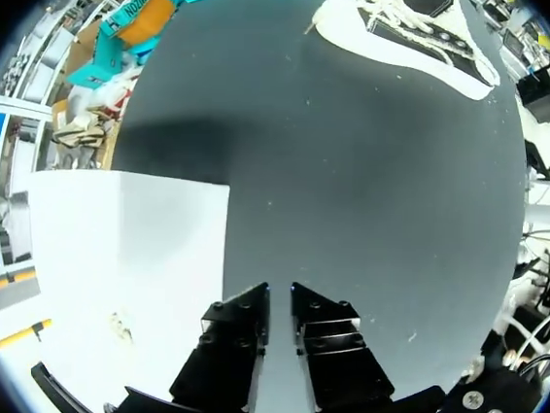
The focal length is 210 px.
Along the viewing direction, how far away is pixel (335, 307)?

Approx. 8.2 cm.

Along the viewing direction, how far away is pixel (312, 80)?

Approx. 19.4 cm.

Along the viewing direction, how far away is pixel (389, 188)?

Approx. 18.4 cm.

Along the viewing direction, how far away is pixel (339, 69)?

Approx. 18.8 cm.

